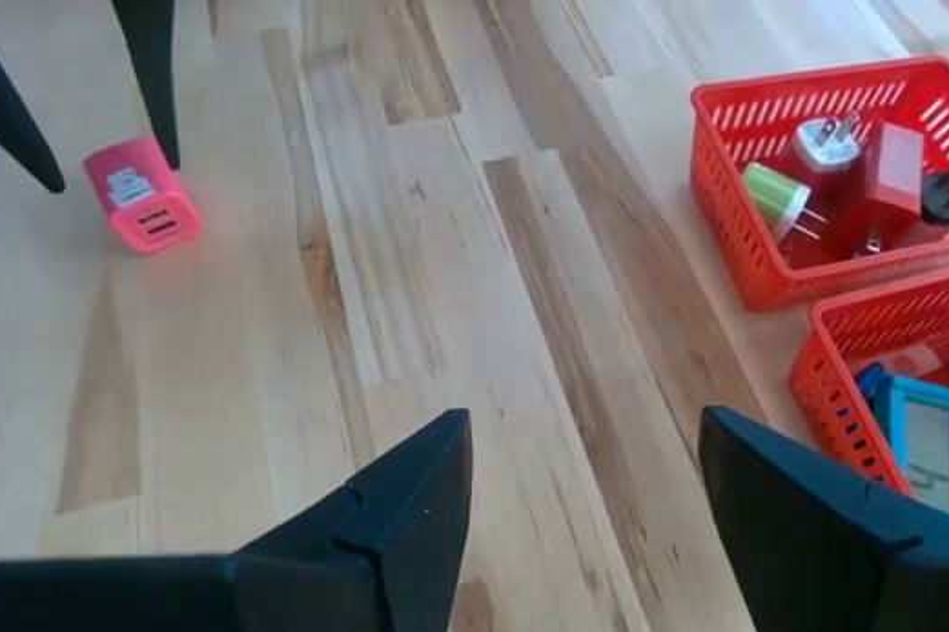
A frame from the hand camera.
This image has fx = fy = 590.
Give me a length estimate for the pale pink plug. I need it in centimetres.
5.0cm, roughly.
How much distance separates the camera from the pale pink plug? I need it in centimetres.
Looks like 27.4cm.
What is the true 3D distance from the pale pink plug at (155, 219) to the red basket at (913, 91)? I need it in centimetres.
roughly 40.0cm
